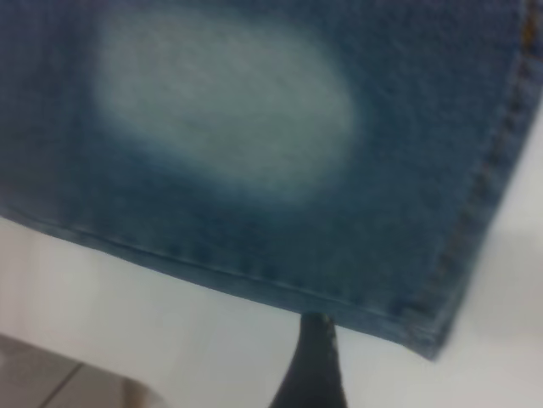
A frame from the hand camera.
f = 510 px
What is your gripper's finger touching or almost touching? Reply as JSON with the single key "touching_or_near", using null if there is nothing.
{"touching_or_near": "edge of the blue denim fabric"}
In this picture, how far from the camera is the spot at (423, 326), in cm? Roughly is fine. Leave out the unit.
28
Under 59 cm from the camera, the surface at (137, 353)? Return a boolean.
True
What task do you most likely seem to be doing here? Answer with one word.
Folding
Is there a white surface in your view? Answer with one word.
Yes
